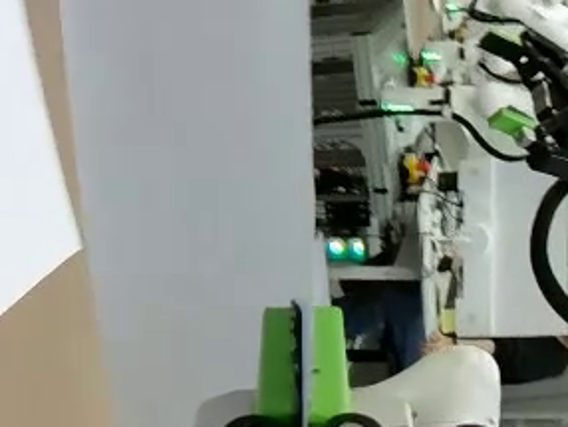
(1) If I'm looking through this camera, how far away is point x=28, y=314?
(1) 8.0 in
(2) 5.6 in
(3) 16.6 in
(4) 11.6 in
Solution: 3
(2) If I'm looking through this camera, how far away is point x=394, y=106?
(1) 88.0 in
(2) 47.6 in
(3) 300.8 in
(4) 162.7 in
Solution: 1
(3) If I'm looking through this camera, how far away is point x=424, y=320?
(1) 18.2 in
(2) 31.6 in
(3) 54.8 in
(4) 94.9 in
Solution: 4
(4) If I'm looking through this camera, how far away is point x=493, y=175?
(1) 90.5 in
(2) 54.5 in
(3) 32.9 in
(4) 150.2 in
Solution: 1
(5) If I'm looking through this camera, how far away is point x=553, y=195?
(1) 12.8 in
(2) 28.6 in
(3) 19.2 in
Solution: 2
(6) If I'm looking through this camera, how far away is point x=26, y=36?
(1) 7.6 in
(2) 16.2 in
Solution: 2
